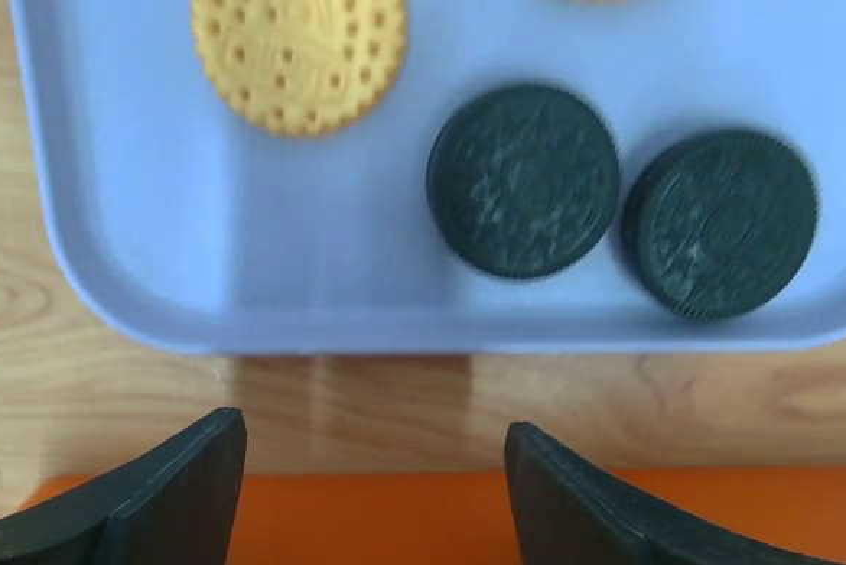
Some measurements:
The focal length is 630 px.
> Camera view: the golden cookie at (x=303, y=57) left or right of the gripper? Format: JSON
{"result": "left"}
> how far till the fingertips are even with the dark cookie at (x=524, y=166)
Use inches. No need to be exact. Format: JSON
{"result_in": 2}
> Does the direction the gripper faces take it within 0.7 inches of the tray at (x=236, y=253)? Format: JSON
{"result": false}
> The dark cookie at (x=524, y=166) right of the gripper? Format: JSON
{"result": true}
> how far is the golden cookie at (x=303, y=57) in front of gripper along the direction its pointing
Use inches. No need to be exact. Format: JSON
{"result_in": 2}
> Report the depth value at the tray. Use inches. No need to be exact. Format: JSON
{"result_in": 6}
